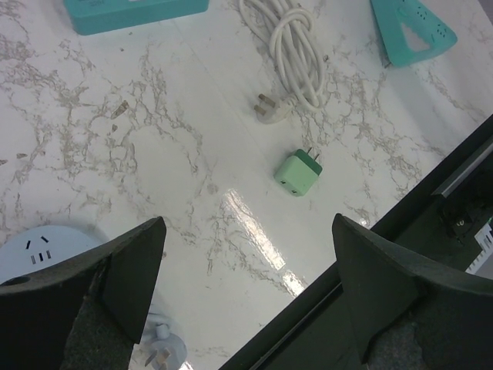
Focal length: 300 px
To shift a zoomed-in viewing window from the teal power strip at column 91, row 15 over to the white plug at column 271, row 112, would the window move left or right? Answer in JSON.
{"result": "right"}

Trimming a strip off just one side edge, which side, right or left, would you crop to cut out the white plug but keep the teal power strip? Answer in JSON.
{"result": "right"}

